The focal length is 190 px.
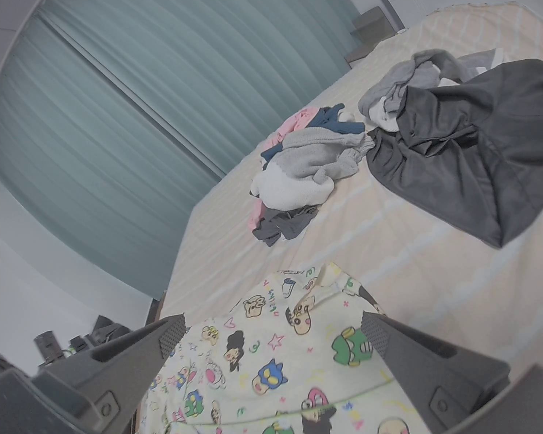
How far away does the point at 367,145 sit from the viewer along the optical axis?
0.35 m

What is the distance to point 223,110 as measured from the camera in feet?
3.91

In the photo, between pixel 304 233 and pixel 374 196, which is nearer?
pixel 374 196

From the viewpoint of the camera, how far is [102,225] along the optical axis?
134.3cm

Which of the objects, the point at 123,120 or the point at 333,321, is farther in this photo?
the point at 123,120

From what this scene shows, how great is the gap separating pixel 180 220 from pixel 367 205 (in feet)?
5.16

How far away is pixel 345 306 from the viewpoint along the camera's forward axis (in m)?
0.20

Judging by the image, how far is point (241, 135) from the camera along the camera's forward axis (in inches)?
51.54

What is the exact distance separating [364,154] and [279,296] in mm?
323

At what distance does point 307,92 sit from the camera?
49.41 inches

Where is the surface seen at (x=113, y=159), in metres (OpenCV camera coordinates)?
(-1.207, -0.448, 1.146)

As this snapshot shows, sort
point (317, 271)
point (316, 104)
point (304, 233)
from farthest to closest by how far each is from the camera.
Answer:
point (316, 104), point (304, 233), point (317, 271)

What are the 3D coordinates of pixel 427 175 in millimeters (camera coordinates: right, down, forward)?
(227, -62, 223)

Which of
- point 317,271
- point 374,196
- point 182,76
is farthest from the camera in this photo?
point 182,76

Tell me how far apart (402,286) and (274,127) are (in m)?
1.38

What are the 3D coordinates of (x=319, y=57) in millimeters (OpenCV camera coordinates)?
(360, -1186, 1129)

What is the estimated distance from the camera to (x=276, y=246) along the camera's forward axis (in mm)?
386

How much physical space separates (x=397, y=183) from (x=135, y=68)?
1.58 metres

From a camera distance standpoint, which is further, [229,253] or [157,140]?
[157,140]

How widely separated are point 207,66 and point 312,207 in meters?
1.28

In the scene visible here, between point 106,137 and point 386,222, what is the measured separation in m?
1.72

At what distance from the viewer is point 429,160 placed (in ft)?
0.76

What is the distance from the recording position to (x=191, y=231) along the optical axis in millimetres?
952
